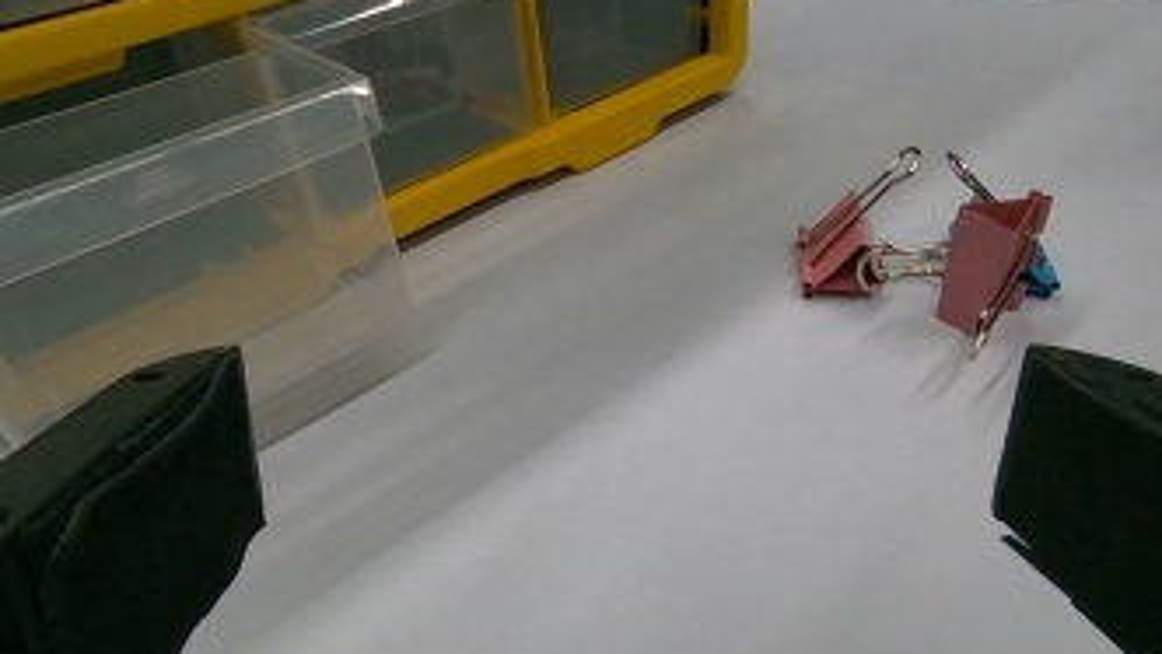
the red-pink clip seen at (x=999, y=225)_width: 2.3 cm
the red-pink clip seen at (x=999, y=225) size along longest axis: 4.3 cm
the red-pink clip seen at (x=999, y=225) distance from lens: 23.3 cm
